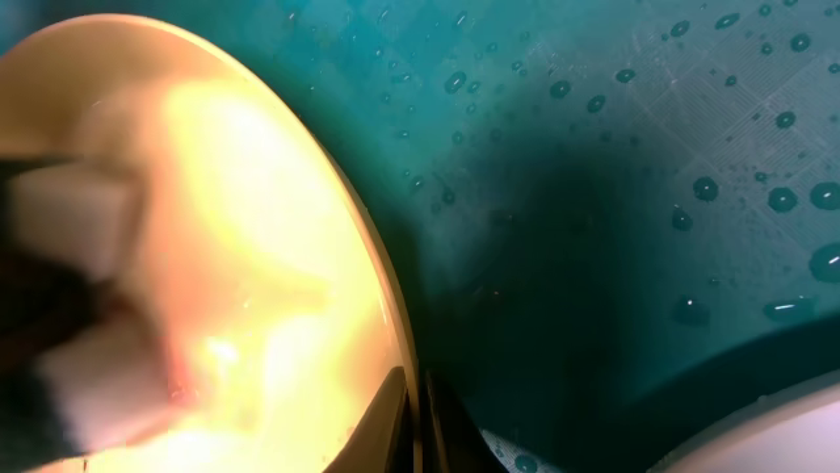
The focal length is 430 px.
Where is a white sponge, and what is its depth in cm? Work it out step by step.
Location: (74, 202)
Endpoints: (56, 261), (86, 163)
Size in pixels = √((86 - 56)² + (261 - 163)²) = 102 px
Real size ≈ 3.1 cm
Distance from the camera = focal length · real size / size in pixels = 430 · 3.1 / 102 = 13.1 cm
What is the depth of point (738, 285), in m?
0.076
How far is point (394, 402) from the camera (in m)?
0.074
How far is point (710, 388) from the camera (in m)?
0.079
